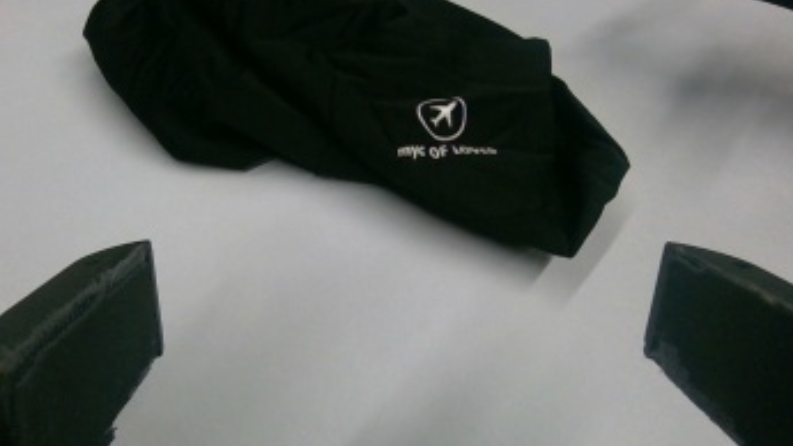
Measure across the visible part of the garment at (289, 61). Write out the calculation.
Physical size ≈ 26.8 cm
Opposite edges: (93, 11), (616, 145)
Apparent size = √((616 - 93)² + (145 - 11)²) = 540 px
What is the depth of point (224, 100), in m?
0.22
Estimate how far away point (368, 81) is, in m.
0.22
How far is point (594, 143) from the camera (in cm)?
22.7
